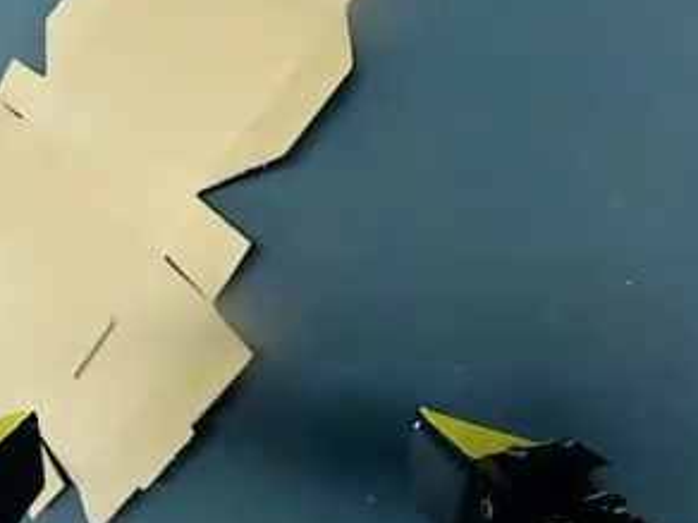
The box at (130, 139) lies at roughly 0.285 m from the camera.
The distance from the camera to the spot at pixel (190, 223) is 0.259 m.
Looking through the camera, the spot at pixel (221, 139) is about 0.267 m away.
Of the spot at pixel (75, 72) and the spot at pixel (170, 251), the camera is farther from the spot at pixel (75, 72).
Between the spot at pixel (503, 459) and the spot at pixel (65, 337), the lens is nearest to the spot at pixel (503, 459).
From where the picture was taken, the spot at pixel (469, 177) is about 0.232 m away.
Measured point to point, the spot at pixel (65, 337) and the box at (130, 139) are 0.130 m apart.
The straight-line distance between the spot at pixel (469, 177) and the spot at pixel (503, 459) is 0.165 m.
